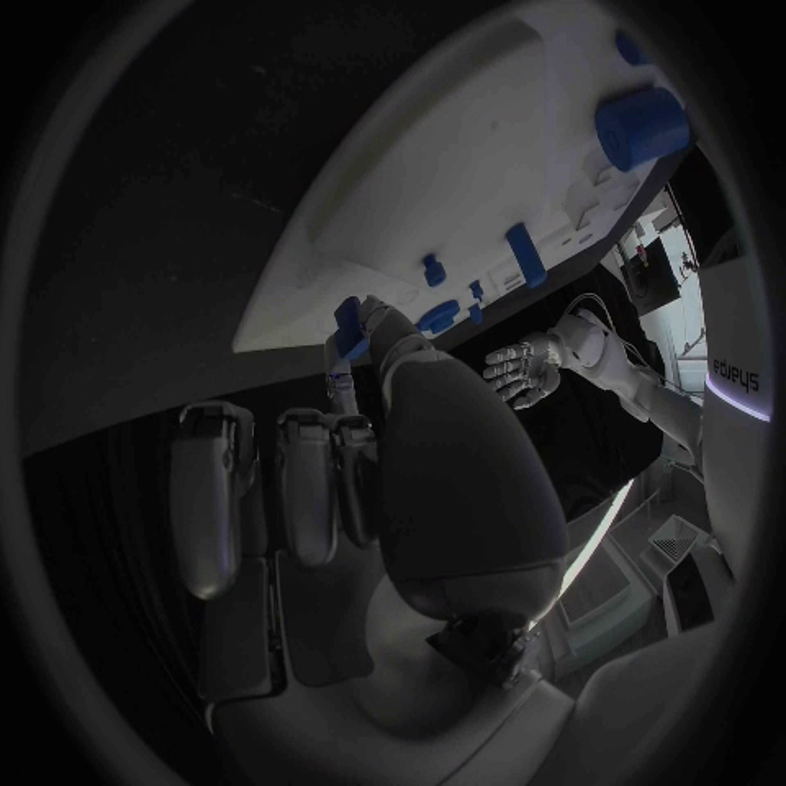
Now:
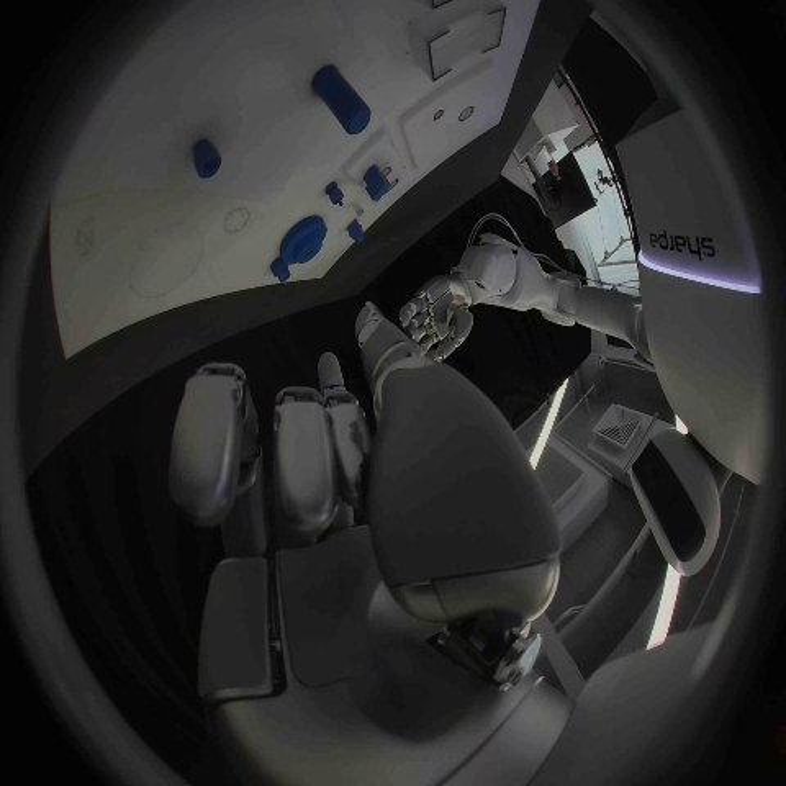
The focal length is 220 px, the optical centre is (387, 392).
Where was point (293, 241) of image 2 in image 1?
[435, 317]
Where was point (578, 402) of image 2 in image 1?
[640, 505]
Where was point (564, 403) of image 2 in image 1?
[625, 504]
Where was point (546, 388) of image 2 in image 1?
[610, 484]
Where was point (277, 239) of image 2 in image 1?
[422, 312]
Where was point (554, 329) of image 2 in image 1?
[628, 422]
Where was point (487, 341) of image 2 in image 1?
[560, 424]
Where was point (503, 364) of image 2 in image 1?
[572, 451]
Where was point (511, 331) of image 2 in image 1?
[585, 419]
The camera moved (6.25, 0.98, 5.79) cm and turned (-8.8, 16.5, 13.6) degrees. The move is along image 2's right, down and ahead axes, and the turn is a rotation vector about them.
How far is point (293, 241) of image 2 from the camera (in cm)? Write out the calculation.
Match in image 1: (435, 317)
Lens distortion: too large to triangulate
Depth by eye ≈ 21.1 cm
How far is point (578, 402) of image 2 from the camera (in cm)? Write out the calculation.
Match in image 1: (640, 505)
Lens distortion: too large to triangulate
Depth by eye ≈ 248.2 cm
